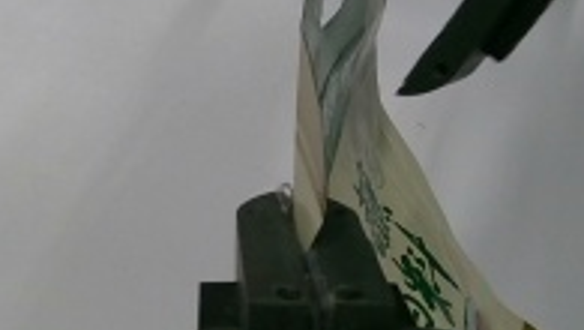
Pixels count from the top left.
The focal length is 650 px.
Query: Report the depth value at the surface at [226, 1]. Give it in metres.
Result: 0.367 m
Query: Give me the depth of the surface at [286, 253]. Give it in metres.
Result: 0.097 m
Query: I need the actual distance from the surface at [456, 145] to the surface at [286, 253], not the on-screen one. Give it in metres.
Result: 0.220 m
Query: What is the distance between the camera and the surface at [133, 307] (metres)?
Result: 0.250 m
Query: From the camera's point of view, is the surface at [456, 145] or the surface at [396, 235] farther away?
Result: The surface at [456, 145]
